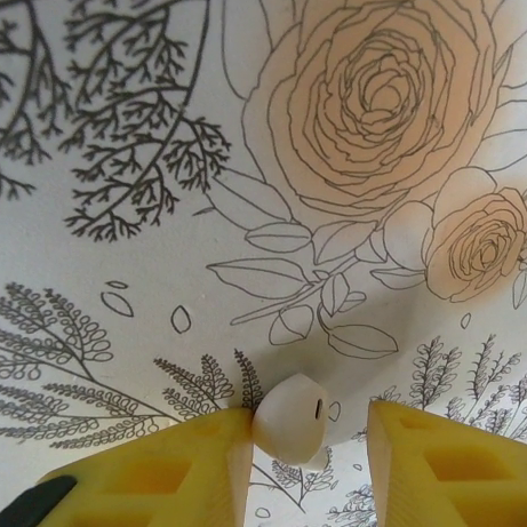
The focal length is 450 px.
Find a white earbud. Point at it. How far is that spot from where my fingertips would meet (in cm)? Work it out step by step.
Where the fingertips would meet: at (309, 422), depth ≈ 9.3 cm
White earbud: at (292, 420), depth ≈ 8.4 cm
Ahead = object depth - fingertip depth = 8.4 - 9.3 = -0.9 cm
Right of the fingertips ≈ -0.3 cm
Down from the fingertips ≈ -0.4 cm
Straight-line distance = √(ahead² + right² + down²) = √((-0.9)² + (-0.3)² + (-0.4)²) = 1.0 cm
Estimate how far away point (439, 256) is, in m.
0.088
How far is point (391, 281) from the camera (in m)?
0.087
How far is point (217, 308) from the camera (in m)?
0.073
